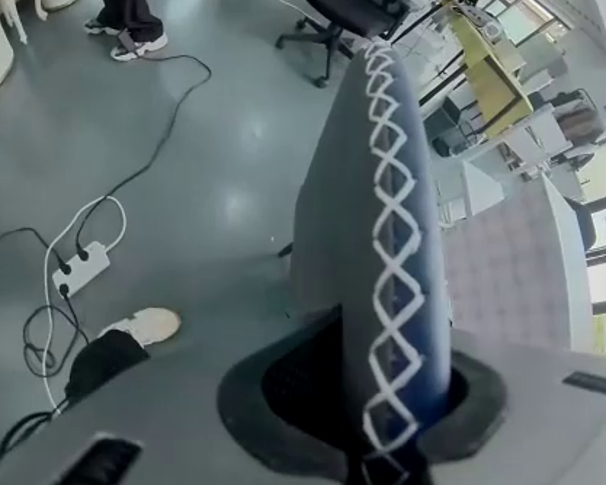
Prompt: What depth would a depth sensor at the camera report for the spot at [407, 38] (mm)?
Response: Roughly 1672 mm from the viewpoint.

Prompt: What depth would a depth sensor at the camera report for the spot at [175, 219] (mm)?
Response: Roughly 820 mm from the viewpoint.

Prompt: What depth would a depth sensor at the camera report for the spot at [313, 89] (mm)?
Response: Roughly 1106 mm from the viewpoint.

Prompt: What depth would a depth sensor at the camera report for the spot at [311, 73] (mm)?
Response: Roughly 1123 mm from the viewpoint.

Prompt: What depth would a depth sensor at the camera report for the spot at [494, 163] (mm)?
Response: Roughly 1891 mm from the viewpoint.

Prompt: What depth would a depth sensor at the camera report for the spot at [262, 83] (mm)?
Response: Roughly 1010 mm from the viewpoint.

Prompt: Tell me the distance from the viewpoint to the spot at [310, 26]. (Unit: mm)
Response: Around 1173 mm.

